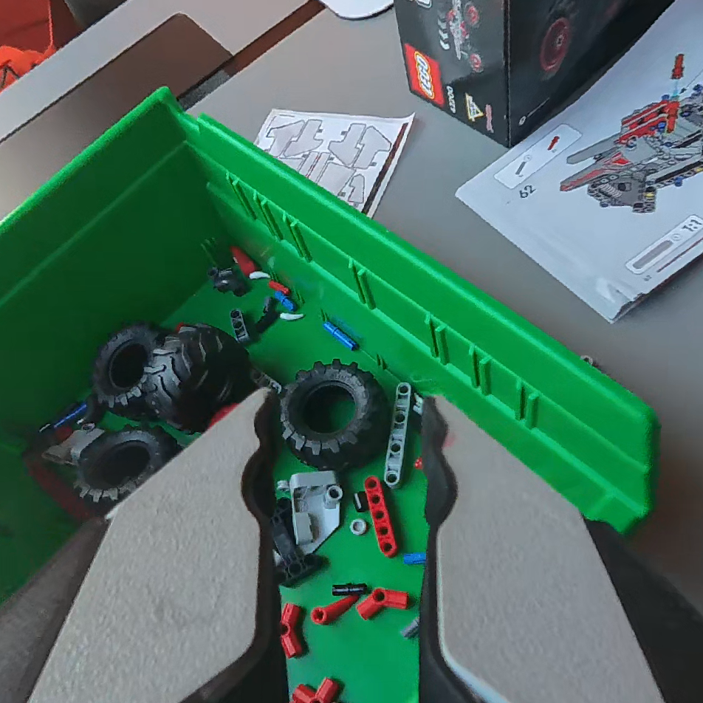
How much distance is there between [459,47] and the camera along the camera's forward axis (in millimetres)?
361

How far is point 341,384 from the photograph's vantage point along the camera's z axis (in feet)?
0.976

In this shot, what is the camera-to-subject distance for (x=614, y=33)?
0.385 m

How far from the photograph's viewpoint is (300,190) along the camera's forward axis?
0.265m

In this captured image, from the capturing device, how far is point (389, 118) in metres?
0.425

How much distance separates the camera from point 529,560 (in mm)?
82

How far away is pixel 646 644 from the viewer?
0.068 meters

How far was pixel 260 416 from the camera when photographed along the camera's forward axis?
0.393 feet
